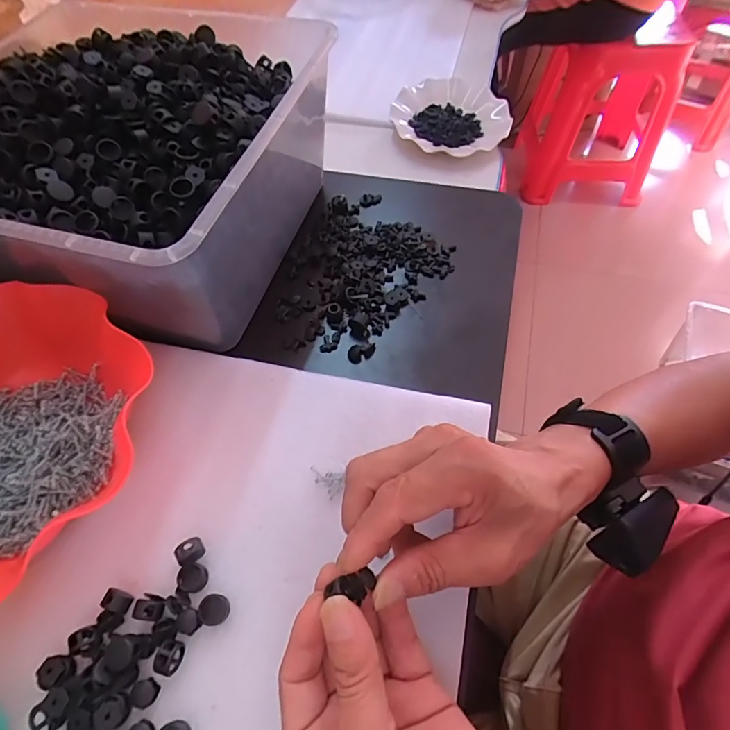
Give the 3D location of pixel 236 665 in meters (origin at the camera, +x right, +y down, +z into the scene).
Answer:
(-0.076, 0.176, 0.262)

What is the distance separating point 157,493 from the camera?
1.006 ft

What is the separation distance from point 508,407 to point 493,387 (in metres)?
1.212

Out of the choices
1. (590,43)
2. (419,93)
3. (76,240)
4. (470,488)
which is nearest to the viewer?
(470,488)

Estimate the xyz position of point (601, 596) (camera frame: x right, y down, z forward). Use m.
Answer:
(0.188, 0.184, 0.354)

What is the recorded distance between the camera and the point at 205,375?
1.169ft

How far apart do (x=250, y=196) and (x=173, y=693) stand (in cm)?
31.7

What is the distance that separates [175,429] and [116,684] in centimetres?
15.2

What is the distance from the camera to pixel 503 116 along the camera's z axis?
733mm

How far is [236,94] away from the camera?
1.181ft

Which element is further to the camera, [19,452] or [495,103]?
[495,103]

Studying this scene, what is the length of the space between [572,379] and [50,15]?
157.6 centimetres

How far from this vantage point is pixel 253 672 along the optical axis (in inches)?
10.25

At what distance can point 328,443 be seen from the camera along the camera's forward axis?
1.078 feet

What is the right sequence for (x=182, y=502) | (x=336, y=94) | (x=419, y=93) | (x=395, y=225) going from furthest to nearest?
(x=336, y=94)
(x=419, y=93)
(x=395, y=225)
(x=182, y=502)

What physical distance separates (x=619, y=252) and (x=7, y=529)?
186.5 cm

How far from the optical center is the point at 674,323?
163.0cm

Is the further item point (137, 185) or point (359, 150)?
point (359, 150)

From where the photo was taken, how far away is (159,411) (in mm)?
332

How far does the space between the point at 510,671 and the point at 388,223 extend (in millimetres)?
432

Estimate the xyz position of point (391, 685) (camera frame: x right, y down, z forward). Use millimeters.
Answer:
(13, 161, 224)

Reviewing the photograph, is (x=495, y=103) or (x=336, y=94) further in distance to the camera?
(x=336, y=94)

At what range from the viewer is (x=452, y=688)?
24.7cm
